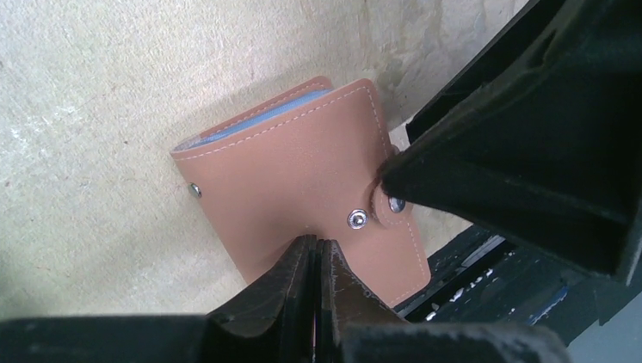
* **the spot at 329,267 depth estimate (cm):** 10.6
* **the spot at 26,293 distance from lens (cm):** 14.5
* **sensor-to-spot at 608,7 distance (cm):** 6.7
* **depth reading for the spot at 421,359 (cm):** 3.0
* **viewer distance to the spot at 557,181 (cm):** 10.1
* **the spot at 345,59 distance from viewpoint (cm):** 16.2
* **depth to the spot at 634,207 (cm):** 8.6
* **the spot at 26,293 → the spot at 608,7 length (cm):** 19.9
